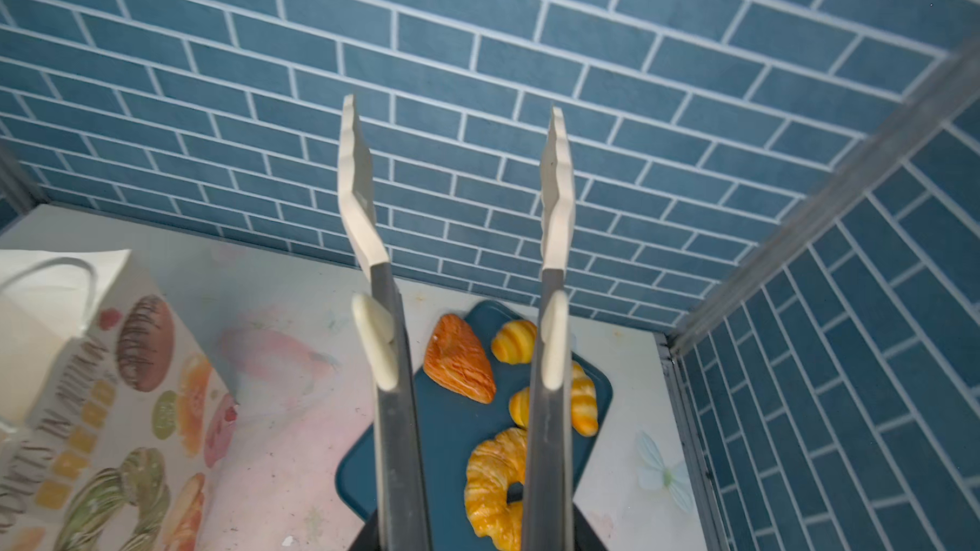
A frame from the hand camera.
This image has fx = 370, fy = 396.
Increasing the gripper's distance from the brown pastry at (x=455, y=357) requires a lateral move to the right.
To place the brown pastry at the paper bag at (x=91, y=409), the robot would have to move it horizontally to the left in the image.
Pushing the paper bag at (x=91, y=409) to the brown pastry moves it, in depth from the camera, farther
